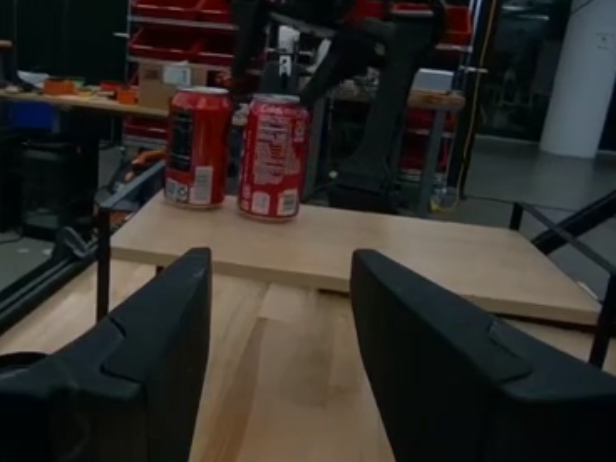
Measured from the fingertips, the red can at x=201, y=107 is 0.444 meters away.
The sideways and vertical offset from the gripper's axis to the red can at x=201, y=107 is 0.046 meters left and 0.060 meters down.
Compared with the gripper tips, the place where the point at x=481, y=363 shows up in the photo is lower.
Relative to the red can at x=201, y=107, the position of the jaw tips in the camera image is lower.
